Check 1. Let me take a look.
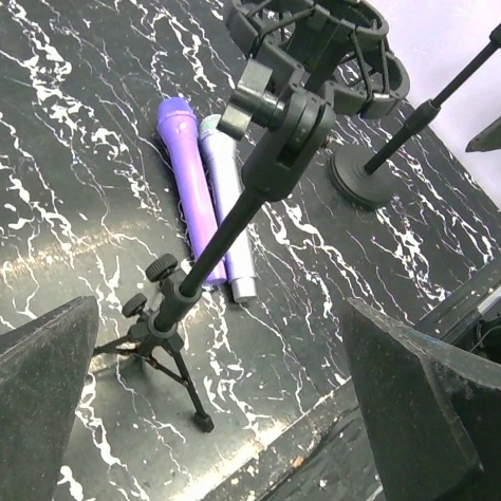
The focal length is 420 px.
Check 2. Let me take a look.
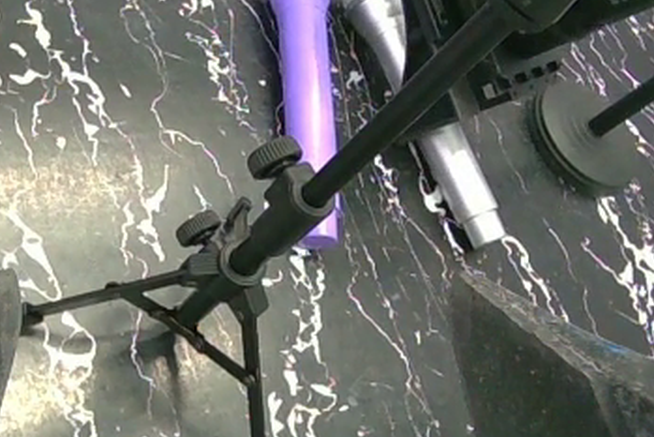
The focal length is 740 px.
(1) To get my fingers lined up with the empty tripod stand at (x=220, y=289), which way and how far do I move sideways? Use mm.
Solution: Left: 9 mm
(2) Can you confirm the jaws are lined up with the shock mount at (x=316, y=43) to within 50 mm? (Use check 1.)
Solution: No
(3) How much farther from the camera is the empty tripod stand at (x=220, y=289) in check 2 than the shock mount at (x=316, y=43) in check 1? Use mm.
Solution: 156 mm
